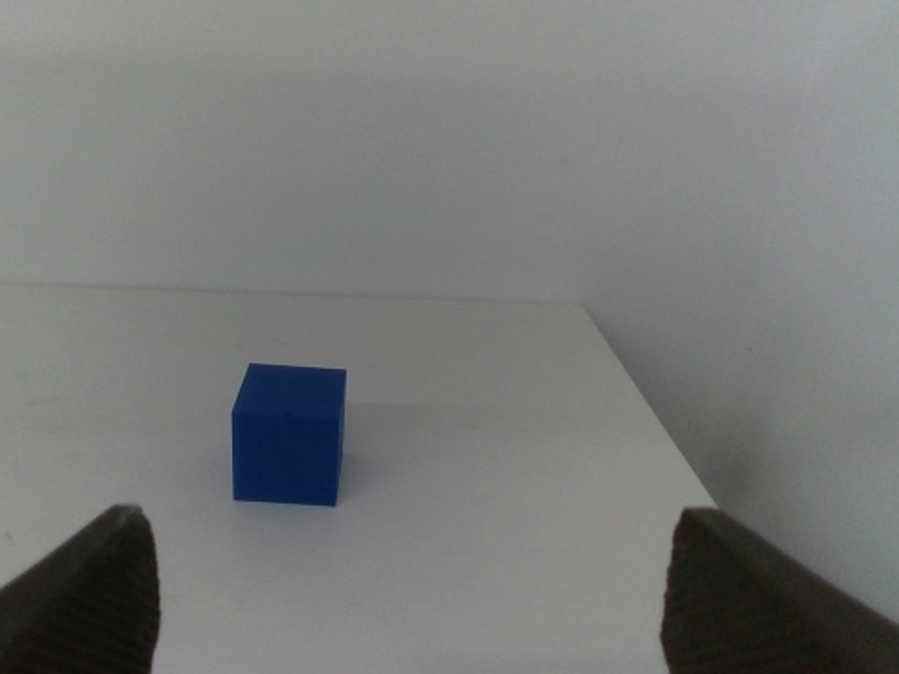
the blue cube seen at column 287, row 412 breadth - 5.1 centimetres
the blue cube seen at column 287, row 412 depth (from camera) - 39.5 centimetres
